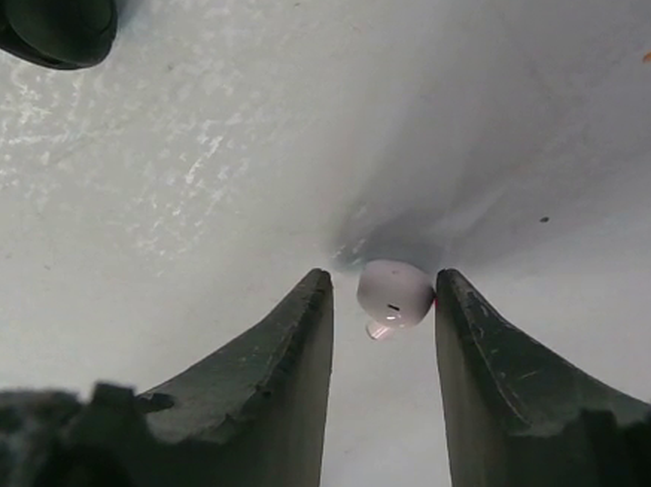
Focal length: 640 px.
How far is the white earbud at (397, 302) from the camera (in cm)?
14.6
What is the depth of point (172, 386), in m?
0.083
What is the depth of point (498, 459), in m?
0.061
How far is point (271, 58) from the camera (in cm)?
11.3
